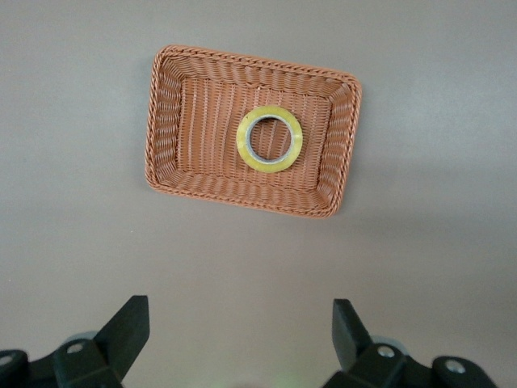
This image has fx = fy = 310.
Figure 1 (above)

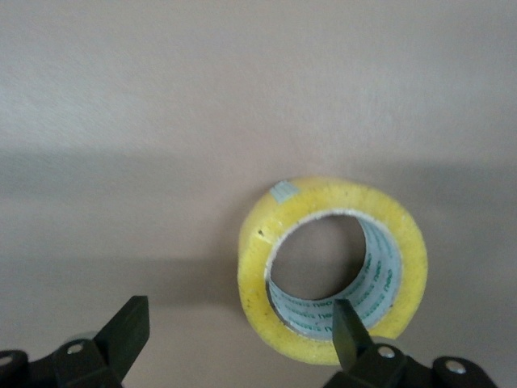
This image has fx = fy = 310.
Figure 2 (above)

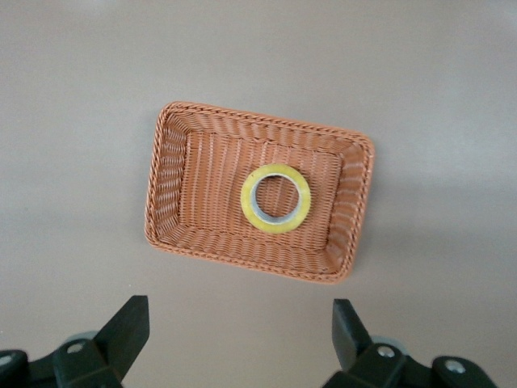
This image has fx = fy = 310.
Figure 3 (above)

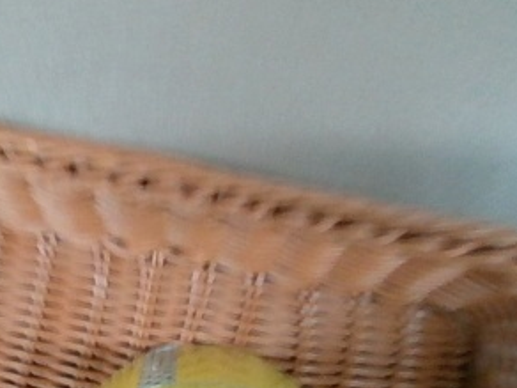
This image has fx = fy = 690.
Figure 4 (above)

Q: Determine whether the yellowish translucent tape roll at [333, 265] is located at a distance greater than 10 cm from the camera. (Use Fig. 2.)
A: yes
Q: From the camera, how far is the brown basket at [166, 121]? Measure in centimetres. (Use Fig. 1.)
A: The brown basket at [166, 121] is at a depth of 55.2 cm.
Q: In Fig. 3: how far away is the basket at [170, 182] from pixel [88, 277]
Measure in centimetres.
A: Pixel [88, 277] and the basket at [170, 182] sit about 25.9 cm from each other.
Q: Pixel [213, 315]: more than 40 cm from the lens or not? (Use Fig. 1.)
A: yes
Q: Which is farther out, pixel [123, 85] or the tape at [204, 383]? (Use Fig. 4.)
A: Out of pixel [123, 85] and the tape at [204, 383], the one further from the camera is pixel [123, 85].
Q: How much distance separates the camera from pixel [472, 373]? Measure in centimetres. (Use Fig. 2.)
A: Looking through the camera, pixel [472, 373] is about 9.3 cm away.
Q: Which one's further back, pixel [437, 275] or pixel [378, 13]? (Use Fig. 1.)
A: In terms of distance to the camera, between pixel [437, 275] and pixel [378, 13] the larger belongs to pixel [437, 275].
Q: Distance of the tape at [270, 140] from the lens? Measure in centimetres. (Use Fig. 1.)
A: The tape at [270, 140] lies at roughly 58.0 cm from the camera.
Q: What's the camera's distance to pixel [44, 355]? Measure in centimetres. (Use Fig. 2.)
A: The depth of pixel [44, 355] is 22.0 cm.
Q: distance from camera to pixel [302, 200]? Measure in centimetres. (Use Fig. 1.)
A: Seen from the camera, pixel [302, 200] lies at a depth of 57.6 cm.
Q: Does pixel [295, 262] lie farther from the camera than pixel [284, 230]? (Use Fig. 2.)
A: yes
